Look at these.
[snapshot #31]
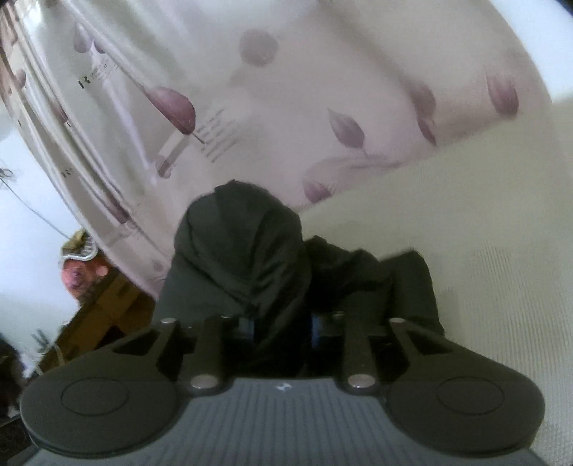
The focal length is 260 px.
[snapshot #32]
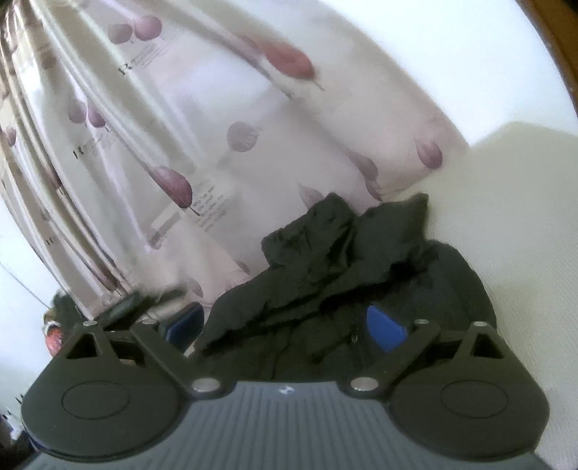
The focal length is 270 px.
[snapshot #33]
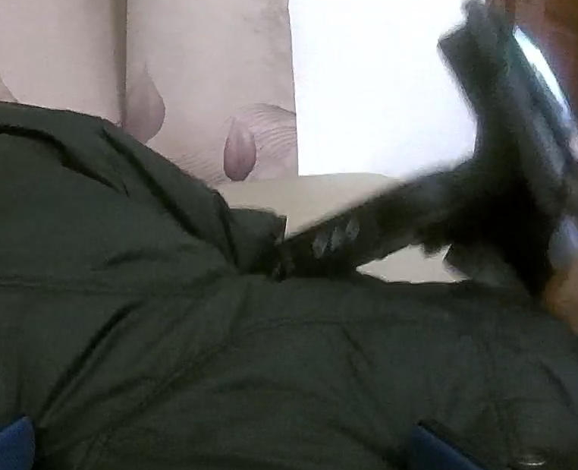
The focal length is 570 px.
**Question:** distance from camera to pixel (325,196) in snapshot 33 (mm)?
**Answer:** It's roughly 702 millimetres from the lens.

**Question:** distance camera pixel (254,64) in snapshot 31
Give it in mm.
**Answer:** 425 millimetres from the camera.

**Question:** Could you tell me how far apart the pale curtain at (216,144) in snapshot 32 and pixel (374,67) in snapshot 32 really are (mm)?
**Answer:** approx 408 millimetres

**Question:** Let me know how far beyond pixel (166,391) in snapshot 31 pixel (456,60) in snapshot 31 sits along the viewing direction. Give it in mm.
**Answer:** Looks like 217 millimetres.

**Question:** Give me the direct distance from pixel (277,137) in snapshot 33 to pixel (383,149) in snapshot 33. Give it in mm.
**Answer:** Straight line: 209 millimetres.

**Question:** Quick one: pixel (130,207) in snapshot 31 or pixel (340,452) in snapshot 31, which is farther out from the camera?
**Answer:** Pixel (130,207) in snapshot 31 is further.

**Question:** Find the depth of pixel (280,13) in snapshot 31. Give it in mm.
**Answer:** 342 millimetres.

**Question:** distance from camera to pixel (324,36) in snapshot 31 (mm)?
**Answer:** About 348 millimetres from the camera.

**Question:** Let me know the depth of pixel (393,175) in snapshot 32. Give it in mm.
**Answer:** Pixel (393,175) in snapshot 32 sits about 548 millimetres away.

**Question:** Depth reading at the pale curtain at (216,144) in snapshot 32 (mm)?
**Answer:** Maybe 623 millimetres.

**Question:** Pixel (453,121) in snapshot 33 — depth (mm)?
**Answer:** The depth is 947 millimetres.

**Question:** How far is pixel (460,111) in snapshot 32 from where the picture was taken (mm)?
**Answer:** Somewhere near 457 millimetres.

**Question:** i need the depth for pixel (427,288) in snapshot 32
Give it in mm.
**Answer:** About 257 millimetres from the camera.

